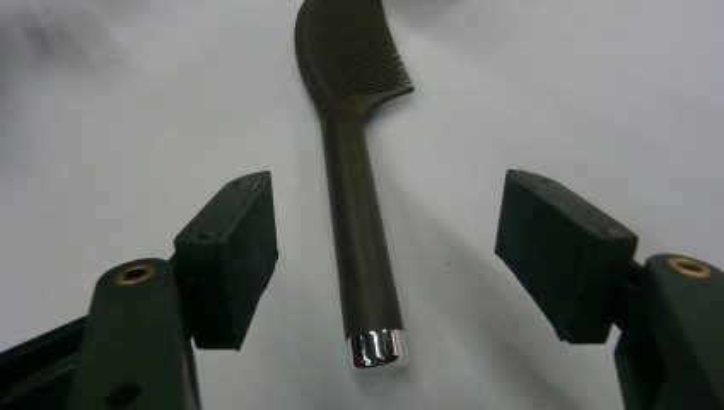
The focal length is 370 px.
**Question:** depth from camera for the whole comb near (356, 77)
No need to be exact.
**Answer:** 18cm

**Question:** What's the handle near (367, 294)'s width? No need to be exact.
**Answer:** 2cm

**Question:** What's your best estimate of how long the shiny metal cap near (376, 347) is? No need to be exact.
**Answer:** 2cm

